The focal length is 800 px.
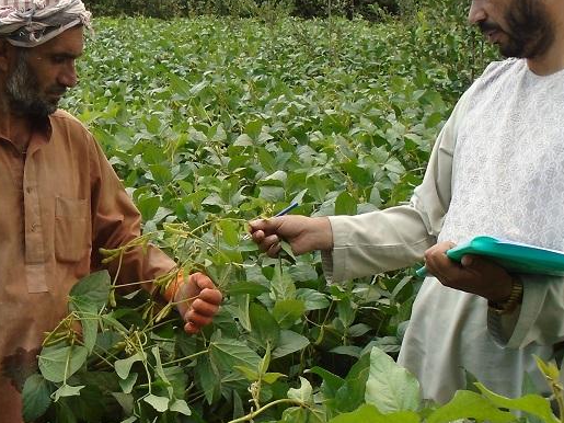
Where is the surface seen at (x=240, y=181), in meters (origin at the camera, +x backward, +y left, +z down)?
(-3.29, 0.17, -0.12)

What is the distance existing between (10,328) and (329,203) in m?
1.18

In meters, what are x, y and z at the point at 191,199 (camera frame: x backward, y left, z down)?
(-2.68, 0.31, -0.04)

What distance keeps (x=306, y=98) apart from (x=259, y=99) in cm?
31

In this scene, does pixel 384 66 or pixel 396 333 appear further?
pixel 384 66

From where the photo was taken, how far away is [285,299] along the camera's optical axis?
6.22 ft

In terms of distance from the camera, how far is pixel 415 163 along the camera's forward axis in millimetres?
3732

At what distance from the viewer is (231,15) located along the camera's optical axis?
12.6 meters

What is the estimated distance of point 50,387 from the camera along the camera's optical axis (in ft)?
5.60

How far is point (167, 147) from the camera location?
3547 millimetres

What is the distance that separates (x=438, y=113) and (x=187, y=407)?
322 cm

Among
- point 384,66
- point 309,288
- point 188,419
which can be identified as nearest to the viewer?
point 188,419

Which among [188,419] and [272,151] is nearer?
[188,419]

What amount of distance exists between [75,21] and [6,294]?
695 mm

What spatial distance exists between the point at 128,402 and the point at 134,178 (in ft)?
5.64

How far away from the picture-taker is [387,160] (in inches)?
139

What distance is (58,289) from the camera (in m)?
1.92

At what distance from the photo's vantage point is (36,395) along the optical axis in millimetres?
1644

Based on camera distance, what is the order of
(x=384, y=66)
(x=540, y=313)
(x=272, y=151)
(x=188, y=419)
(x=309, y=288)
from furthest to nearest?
(x=384, y=66)
(x=272, y=151)
(x=309, y=288)
(x=188, y=419)
(x=540, y=313)

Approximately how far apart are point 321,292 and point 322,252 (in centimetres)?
29

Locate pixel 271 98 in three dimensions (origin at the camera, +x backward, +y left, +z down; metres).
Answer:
(-5.26, 0.08, -0.74)

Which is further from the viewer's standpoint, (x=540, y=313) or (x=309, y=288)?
(x=309, y=288)

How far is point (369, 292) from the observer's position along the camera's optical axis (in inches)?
94.4
